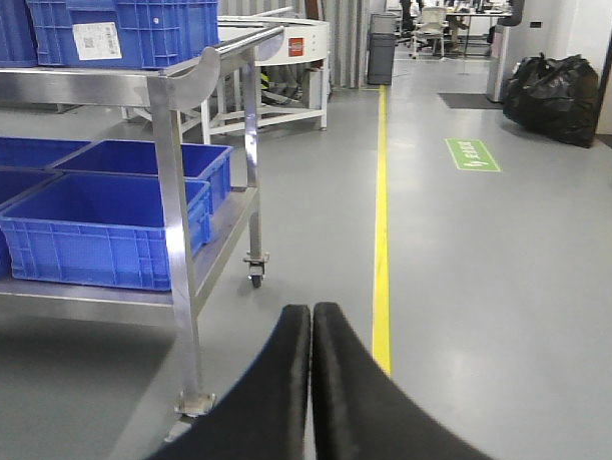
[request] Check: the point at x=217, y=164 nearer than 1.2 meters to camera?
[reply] no
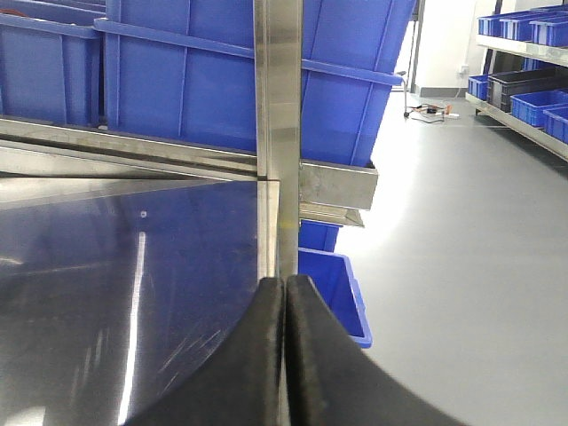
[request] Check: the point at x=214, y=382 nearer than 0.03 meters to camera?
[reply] no
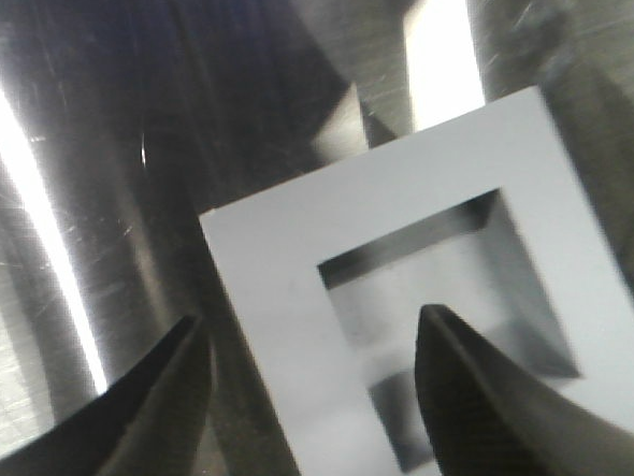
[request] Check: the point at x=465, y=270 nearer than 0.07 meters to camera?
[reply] no
